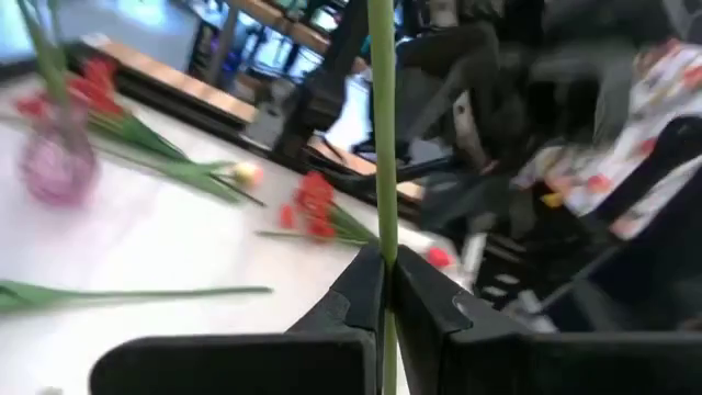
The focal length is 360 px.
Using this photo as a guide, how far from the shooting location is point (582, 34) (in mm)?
225

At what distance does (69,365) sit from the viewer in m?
0.254

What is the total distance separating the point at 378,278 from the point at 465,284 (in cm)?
57.9

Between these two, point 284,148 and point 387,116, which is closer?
point 387,116

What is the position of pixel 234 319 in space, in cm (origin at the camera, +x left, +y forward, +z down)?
(11.8, 34.7, 11.7)

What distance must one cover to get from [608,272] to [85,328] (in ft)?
8.018

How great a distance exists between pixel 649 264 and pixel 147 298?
2.301m

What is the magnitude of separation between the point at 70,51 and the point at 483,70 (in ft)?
2.040

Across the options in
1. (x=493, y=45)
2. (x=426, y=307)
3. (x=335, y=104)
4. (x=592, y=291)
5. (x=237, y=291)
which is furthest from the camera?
(x=592, y=291)

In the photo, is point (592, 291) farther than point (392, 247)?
Yes

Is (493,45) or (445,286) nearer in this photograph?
(445,286)

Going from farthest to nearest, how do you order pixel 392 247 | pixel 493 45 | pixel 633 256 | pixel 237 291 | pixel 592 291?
pixel 633 256 > pixel 592 291 > pixel 237 291 > pixel 493 45 > pixel 392 247

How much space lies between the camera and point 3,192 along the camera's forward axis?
33.0 cm

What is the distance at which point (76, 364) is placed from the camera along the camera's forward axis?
0.840 ft

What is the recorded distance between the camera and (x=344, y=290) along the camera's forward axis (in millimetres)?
75

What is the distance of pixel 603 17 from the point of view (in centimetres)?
22.3

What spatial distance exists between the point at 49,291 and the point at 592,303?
1.770 meters

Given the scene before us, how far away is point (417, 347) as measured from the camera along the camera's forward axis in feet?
0.244

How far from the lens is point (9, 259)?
0.946ft

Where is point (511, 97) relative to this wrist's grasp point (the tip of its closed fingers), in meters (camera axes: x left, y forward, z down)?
(-0.086, 0.107, -0.083)

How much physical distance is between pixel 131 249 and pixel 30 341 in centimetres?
11.1

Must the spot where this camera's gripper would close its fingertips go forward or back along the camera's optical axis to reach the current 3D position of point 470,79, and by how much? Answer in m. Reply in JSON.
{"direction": "forward", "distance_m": 0.083}

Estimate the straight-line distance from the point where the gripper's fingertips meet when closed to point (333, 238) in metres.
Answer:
0.406

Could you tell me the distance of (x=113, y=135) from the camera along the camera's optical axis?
17.74 inches

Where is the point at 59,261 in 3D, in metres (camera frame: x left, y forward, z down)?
(0.257, 0.307, 0.053)

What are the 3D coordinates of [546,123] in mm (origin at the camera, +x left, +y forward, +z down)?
(-123, 226, -50)

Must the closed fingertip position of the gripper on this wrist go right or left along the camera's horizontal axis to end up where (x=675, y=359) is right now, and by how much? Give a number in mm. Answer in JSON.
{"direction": "right", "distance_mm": 22}
